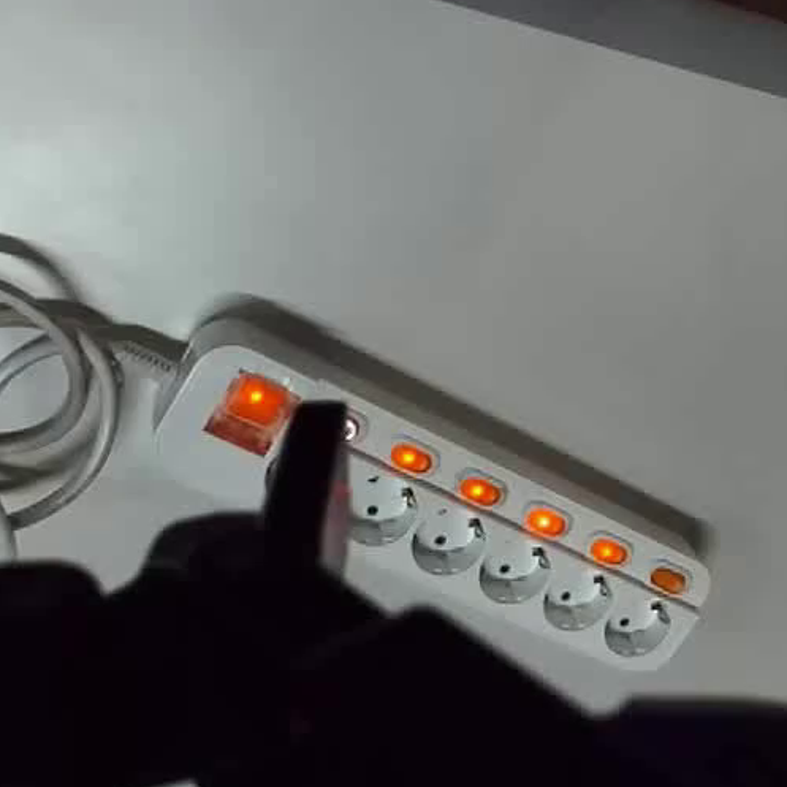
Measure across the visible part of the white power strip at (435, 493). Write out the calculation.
Actual size ≈ 8.6 cm
Edge pixels: (399, 576), (467, 424)
Size in the image = √((467 - 399)² + (576 - 424)²) = 167 px
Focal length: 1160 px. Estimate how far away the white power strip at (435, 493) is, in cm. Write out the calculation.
Distance = focal length · actual size / size in the image = 1160 · 8.6 / 167 = 59.7 cm
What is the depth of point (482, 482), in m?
0.59
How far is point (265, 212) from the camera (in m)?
0.55
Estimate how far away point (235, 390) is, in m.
0.53
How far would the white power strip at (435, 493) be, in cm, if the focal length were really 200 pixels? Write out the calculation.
Distance = focal length · actual size / size in the image = 200 · 8.6 / 167 = 10.3 cm
